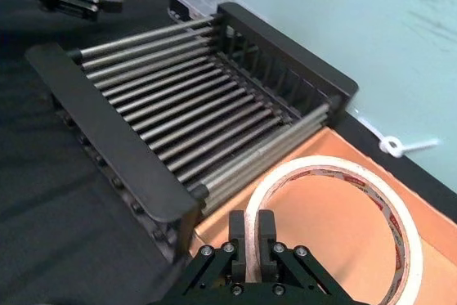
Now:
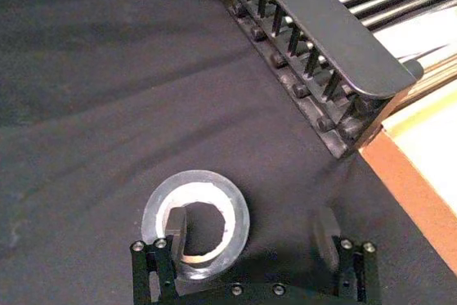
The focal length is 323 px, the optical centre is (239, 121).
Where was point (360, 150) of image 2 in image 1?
[189, 251]
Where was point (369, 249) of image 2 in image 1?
out of view
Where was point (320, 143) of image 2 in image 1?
[157, 251]
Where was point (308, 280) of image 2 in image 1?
out of view
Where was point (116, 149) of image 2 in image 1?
out of view
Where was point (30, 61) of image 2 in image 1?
out of view
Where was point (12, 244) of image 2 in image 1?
out of view
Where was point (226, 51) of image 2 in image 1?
[72, 178]
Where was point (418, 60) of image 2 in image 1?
[207, 182]
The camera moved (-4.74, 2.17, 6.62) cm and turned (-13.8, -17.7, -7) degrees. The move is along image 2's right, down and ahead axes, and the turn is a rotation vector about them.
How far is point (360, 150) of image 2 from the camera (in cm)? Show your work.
Match in image 1: (189, 251)
Lens distortion: small
Without the rotation = (189, 251) rotated by (13.8, 17.7, 7) degrees = (280, 166)
Parallax in x = 280 - 360 = -80 px
Pixels from centre = 280 - 239 = 41 px
Depth = (focal length × move right - pixels from centre × move ahead) / parallax = (323 × (-4.74) - 41 × 6.62) / (-80) = (-1531.02 - 271.42) / (-80) = -1802.44 / (-80) = 22.5 cm
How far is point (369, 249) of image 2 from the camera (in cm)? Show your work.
Match in image 1: out of view, so can't triangulate
Depth ≈ 15.3 cm
